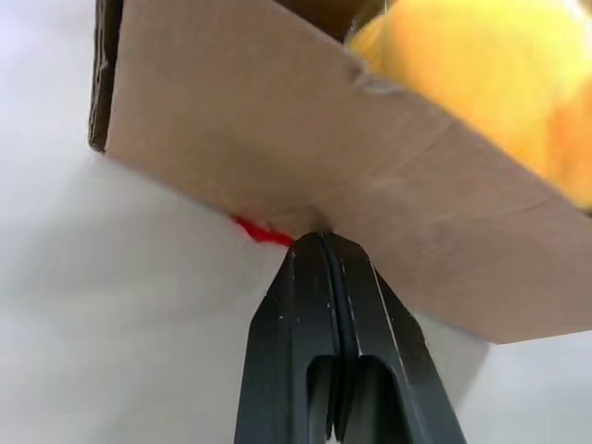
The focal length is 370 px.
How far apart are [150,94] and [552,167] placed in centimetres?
9.0

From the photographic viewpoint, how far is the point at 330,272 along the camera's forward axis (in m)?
0.071

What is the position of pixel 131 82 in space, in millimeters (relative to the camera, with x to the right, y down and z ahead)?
(-30, -26, 66)

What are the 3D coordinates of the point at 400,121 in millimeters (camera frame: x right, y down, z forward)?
(17, -17, 59)

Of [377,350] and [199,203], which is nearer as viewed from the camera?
[377,350]

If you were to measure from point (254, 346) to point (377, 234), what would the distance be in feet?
0.148

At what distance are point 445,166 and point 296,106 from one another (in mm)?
29

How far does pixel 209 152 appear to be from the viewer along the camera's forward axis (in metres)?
0.078

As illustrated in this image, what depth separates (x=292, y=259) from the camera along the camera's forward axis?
72 millimetres

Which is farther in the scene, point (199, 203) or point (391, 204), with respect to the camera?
point (199, 203)

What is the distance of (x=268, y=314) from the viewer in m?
0.066

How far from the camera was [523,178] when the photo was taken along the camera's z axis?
0.208ft

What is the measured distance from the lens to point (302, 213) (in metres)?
0.092

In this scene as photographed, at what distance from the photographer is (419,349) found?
6.1 centimetres

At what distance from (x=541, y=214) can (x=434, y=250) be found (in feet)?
0.088

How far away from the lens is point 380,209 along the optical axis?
8.2 centimetres

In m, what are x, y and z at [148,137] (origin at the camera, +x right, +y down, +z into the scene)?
(-0.032, -0.019, 0.080)

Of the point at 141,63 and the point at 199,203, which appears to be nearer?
the point at 141,63

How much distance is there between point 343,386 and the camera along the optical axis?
60 millimetres

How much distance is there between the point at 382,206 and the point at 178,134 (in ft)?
0.151

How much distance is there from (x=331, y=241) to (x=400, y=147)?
0.024m
